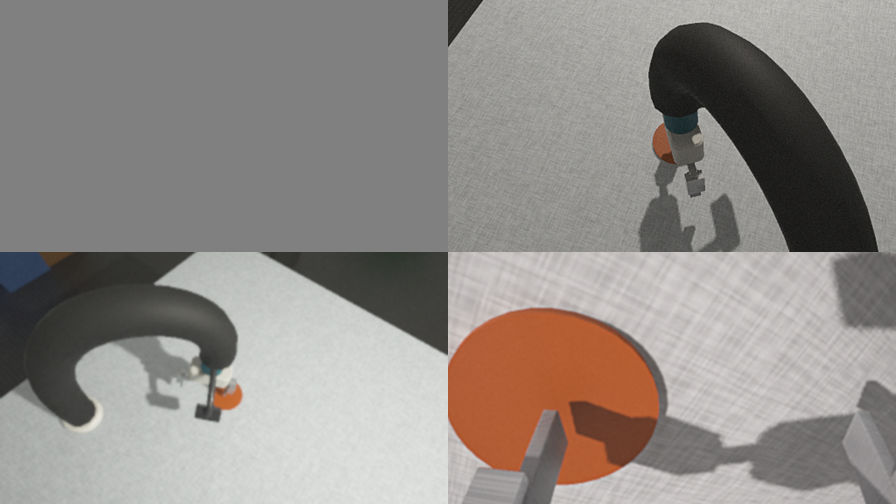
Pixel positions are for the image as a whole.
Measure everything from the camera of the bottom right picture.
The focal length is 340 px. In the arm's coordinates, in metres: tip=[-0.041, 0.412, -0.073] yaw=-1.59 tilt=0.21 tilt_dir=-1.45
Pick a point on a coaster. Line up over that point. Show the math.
Coaster: pixel (551, 374)
Spot straight below the gripper: (695, 388)
Gap right in the picture ≈ -0.052 m
Gap up in the picture ≈ 0.017 m
Picture right, in the arm's axes = (cos(yaw), sin(yaw)) = (cos(-1.59), sin(-1.59)) = (-0.019, -1.000)
Picture up, in the arm's axes = (-sin(yaw), cos(yaw)) = (1.000, -0.019)
Move = gap right * picture right + gap up * picture up = -0.052 * (-0.019, -1.000) + 0.017 * (1.000, -0.019) = (0.018, 0.052) m
Target = tip + move = (-0.041, 0.412) + (0.018, 0.052) = (-0.023, 0.464) m
Distance to move = sqrt(0.018^2 + 0.052^2) = 0.055 m
Lined up before moving (within 0.02 m)? 0.055 >= 0.02, so no
